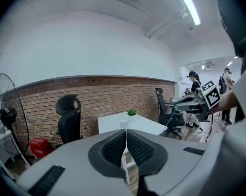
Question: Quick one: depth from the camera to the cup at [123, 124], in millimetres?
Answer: 596 millimetres or so.

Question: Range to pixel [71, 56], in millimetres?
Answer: Maybe 714 millimetres.

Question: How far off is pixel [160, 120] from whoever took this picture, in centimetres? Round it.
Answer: Pixel [160, 120] sits about 130 centimetres away.

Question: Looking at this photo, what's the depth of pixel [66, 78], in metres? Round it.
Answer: 0.80 metres, roughly.

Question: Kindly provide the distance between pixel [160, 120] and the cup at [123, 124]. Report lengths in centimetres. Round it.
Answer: approx 113 centimetres

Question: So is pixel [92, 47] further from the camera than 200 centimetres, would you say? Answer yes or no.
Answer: no

